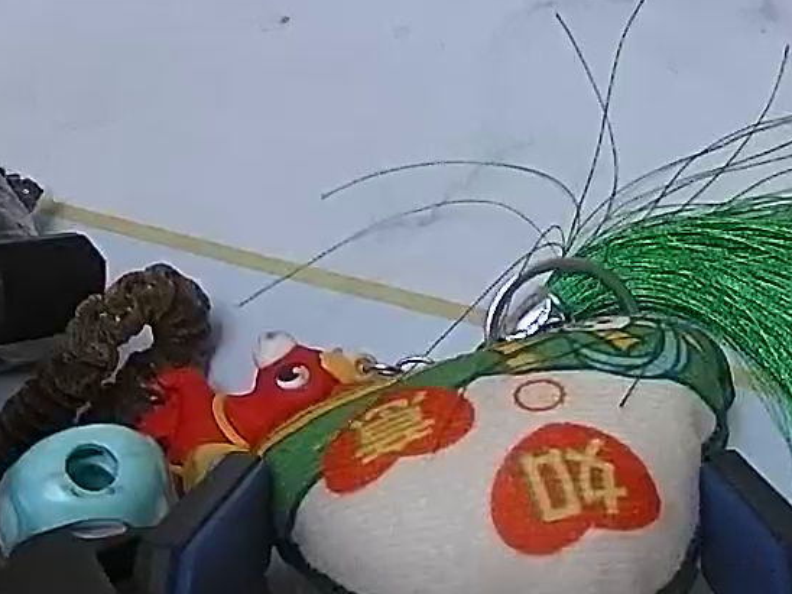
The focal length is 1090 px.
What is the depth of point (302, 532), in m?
0.134
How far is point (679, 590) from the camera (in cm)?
12.7
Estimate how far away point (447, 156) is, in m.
0.230
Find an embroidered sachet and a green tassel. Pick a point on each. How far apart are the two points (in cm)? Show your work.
Embroidered sachet: pixel (506, 512), depth ≈ 12.5 cm
Green tassel: pixel (781, 310), depth ≈ 19.7 cm
Offset in the image plane ≈ 5.6 cm
Depth offset = 19.7 - 12.5 = 7.2 cm
Total distance = √(offset in the image plane² + depth offset²) = √(5.6² + 7.2²) = 9.1 cm
